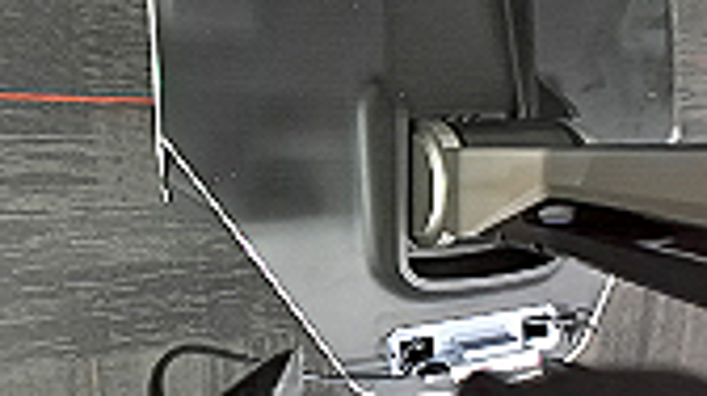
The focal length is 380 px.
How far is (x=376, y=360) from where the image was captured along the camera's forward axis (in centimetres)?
40.5

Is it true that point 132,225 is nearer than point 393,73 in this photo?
No

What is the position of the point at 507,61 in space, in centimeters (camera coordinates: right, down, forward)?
(19.9, -18.5, 47.2)

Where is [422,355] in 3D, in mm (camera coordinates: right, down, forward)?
(82, 163, 417)

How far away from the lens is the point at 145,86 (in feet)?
1.965

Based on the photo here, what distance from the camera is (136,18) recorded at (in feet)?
1.895

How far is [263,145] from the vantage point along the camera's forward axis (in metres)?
0.369

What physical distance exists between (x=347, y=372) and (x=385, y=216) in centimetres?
16.9

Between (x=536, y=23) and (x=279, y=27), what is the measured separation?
0.307 metres

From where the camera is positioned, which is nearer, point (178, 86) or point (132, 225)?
point (178, 86)

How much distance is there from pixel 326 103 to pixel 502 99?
0.758 ft

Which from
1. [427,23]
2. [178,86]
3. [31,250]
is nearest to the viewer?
[178,86]

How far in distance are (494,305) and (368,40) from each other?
1.085 ft

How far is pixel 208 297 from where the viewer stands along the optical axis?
0.678 m

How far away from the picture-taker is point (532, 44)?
45.2 cm

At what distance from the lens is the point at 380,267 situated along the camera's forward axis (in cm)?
39.9

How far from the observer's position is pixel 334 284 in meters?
0.390

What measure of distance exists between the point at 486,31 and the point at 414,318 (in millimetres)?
358

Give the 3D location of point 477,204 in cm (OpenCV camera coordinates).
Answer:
(10.5, -0.3, 30.6)

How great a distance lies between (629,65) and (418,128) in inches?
13.34

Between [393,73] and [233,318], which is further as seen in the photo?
[233,318]

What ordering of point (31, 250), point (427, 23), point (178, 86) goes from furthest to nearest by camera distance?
point (31, 250) → point (427, 23) → point (178, 86)

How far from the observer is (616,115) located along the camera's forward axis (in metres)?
0.485
